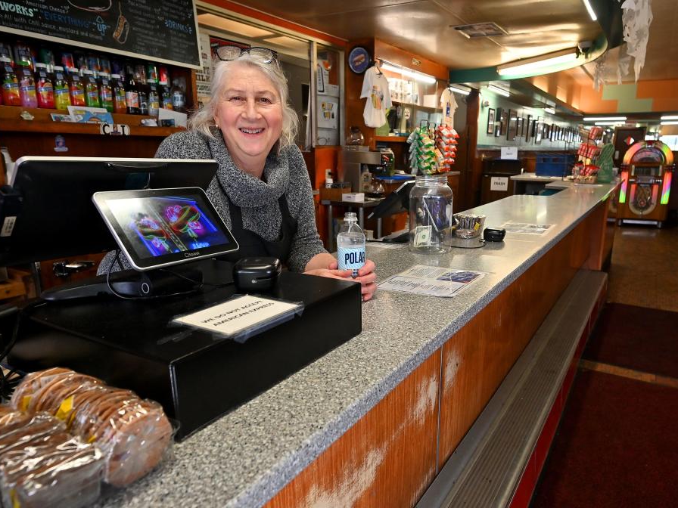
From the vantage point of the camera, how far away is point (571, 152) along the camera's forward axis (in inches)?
273

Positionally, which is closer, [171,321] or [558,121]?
[171,321]

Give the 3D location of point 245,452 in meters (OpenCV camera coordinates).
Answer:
(-0.12, 0.26, 0.60)

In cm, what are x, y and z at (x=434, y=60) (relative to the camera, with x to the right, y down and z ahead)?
(145, -295, 715)

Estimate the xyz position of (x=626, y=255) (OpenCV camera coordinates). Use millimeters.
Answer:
(3891, 26, 6409)

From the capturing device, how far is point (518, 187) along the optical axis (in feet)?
22.2

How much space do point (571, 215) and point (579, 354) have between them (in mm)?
879

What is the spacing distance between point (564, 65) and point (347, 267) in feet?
22.4

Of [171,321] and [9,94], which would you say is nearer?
[171,321]

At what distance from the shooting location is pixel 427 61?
708cm

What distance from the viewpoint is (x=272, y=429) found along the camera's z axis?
66 centimetres

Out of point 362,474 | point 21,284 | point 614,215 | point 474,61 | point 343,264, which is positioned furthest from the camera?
point 474,61

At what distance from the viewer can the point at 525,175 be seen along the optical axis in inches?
288

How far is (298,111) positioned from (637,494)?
467cm

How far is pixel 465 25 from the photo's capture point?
520 centimetres

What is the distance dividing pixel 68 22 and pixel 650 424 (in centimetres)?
399

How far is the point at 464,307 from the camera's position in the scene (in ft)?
3.94

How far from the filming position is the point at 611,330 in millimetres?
3798

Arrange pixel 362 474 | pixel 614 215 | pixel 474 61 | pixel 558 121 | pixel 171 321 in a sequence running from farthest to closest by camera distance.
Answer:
1. pixel 558 121
2. pixel 474 61
3. pixel 614 215
4. pixel 362 474
5. pixel 171 321

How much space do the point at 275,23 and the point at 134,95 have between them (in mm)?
2286

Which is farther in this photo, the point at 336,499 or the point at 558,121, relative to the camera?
the point at 558,121

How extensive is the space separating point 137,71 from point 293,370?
3108 millimetres

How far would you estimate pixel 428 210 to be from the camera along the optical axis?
2.00 m
